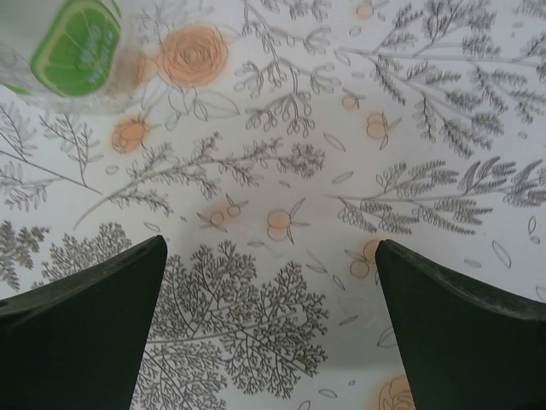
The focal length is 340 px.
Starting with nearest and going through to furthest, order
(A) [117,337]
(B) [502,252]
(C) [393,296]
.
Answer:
(A) [117,337]
(C) [393,296]
(B) [502,252]

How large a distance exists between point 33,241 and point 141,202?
0.059 metres

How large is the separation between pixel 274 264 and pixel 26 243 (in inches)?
5.07

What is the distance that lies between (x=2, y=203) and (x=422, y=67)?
0.761 ft

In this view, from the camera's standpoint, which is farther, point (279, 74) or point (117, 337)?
point (279, 74)

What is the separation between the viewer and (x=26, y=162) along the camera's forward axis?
0.592ft

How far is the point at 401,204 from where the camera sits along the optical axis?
15.9 cm

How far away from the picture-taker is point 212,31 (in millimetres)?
187

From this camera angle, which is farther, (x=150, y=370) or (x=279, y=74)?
(x=279, y=74)

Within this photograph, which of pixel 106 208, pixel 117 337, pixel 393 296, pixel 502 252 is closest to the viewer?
pixel 117 337

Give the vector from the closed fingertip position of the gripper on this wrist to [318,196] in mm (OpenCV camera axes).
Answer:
(23, -23, 14)

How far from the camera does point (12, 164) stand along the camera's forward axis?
0.594ft

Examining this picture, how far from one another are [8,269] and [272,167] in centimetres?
14.4

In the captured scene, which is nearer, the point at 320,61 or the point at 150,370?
the point at 150,370

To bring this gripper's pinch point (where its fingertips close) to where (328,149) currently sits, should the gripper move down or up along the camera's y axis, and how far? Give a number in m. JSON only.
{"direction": "up", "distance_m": 0.046}

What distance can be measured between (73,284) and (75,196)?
0.099 meters

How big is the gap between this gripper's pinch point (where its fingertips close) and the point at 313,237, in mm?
23

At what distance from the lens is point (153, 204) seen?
16.9cm

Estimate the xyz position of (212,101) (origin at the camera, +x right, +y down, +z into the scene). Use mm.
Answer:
(-33, -54, 178)

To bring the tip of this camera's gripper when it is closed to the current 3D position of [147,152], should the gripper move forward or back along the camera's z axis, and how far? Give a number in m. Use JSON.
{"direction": "forward", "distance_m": 0.026}

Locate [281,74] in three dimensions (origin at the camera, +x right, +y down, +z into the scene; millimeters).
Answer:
(3, -68, 178)

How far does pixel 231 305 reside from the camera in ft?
0.512

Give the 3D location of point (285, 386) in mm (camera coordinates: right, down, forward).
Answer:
(5, 81, 147)

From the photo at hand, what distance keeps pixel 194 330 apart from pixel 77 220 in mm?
83

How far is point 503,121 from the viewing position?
0.163m

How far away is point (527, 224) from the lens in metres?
0.152

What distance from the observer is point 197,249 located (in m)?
0.163
